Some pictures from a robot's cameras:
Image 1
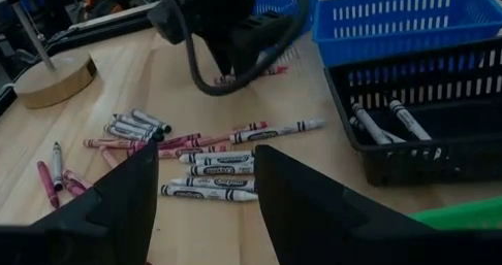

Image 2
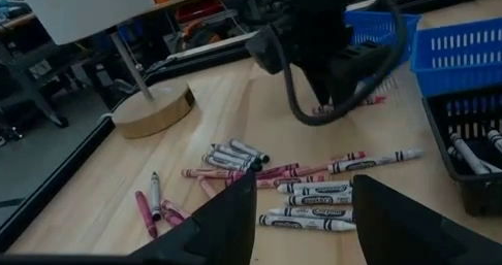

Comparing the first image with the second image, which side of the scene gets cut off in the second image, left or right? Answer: right
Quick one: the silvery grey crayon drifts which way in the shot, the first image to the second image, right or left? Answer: right
